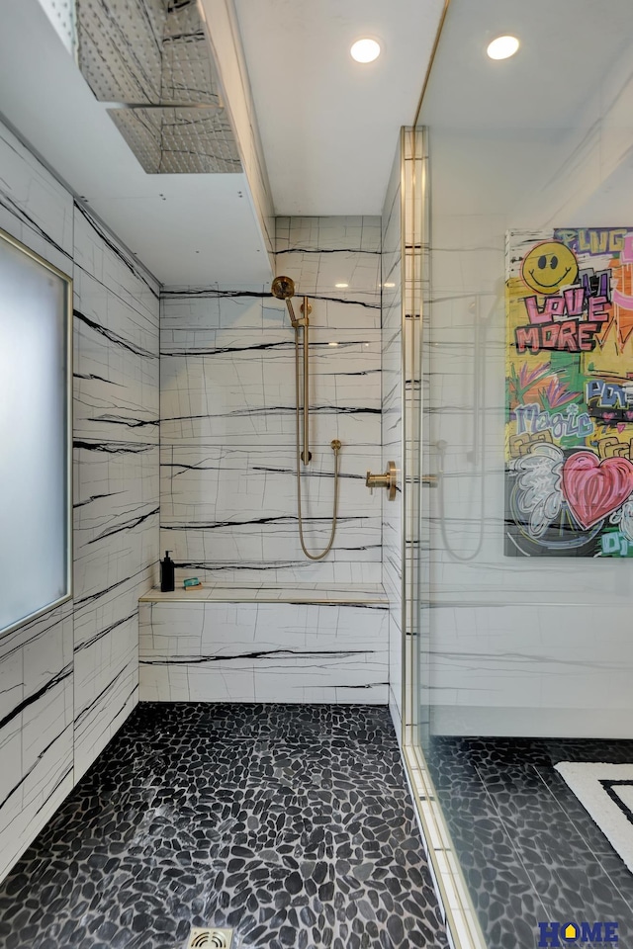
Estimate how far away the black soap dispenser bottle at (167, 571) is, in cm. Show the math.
Endpoints: (167, 550), (166, 593)
Actual size ≈ 20.4 cm
Size in pixels = √((167 - 166)² + (593 - 550)²) = 43 px
Focal length ≈ 480 px
Distance = focal length × actual size / size in pixels = 480 × 20.4 / 43 = 227.7 cm
